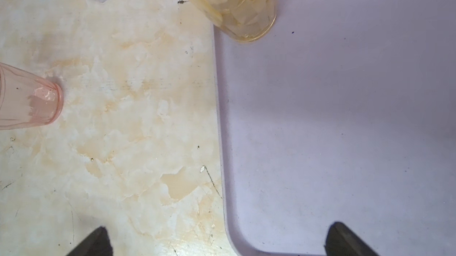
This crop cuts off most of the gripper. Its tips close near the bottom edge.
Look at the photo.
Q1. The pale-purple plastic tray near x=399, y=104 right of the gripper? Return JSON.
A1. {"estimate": true}

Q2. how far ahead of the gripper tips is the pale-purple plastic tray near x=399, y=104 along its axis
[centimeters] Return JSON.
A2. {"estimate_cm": 11.7}

